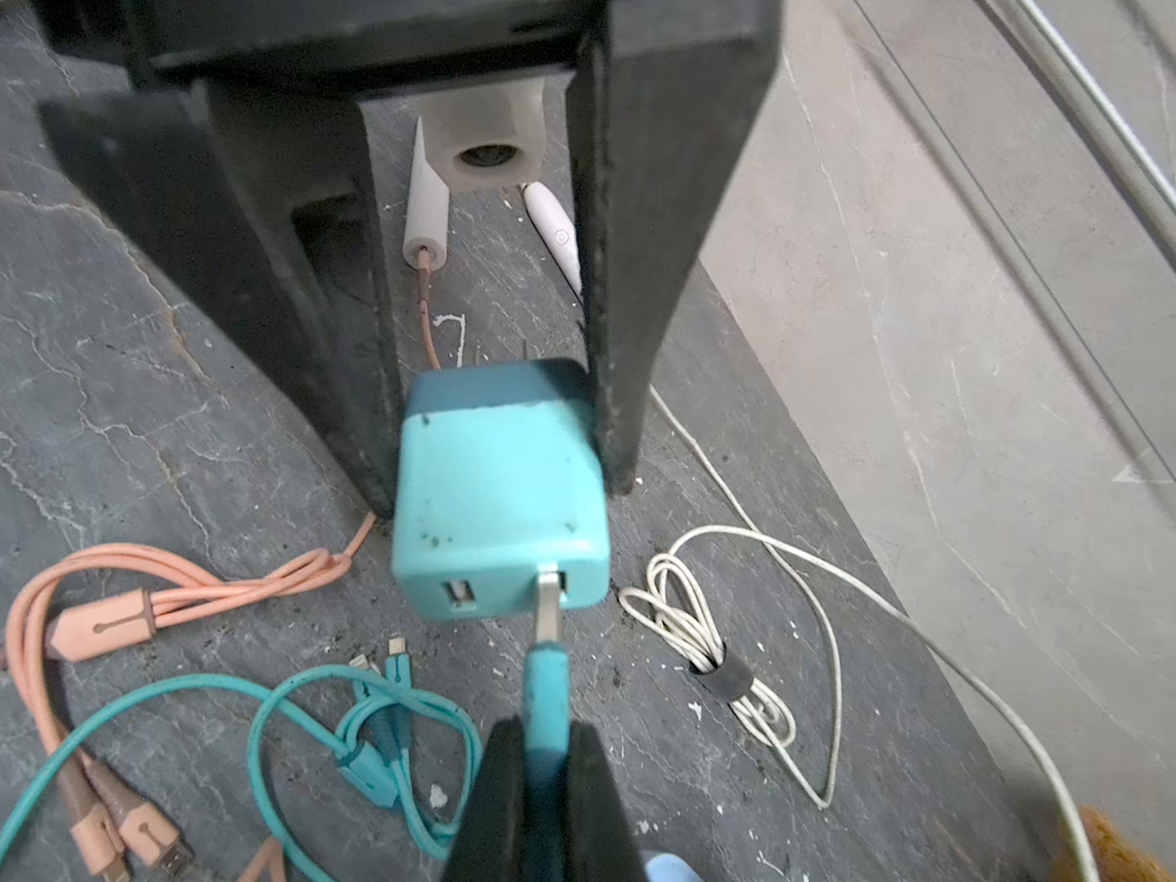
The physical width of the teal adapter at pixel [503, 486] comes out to 39 mm.
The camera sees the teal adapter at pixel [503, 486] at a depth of 104 mm.
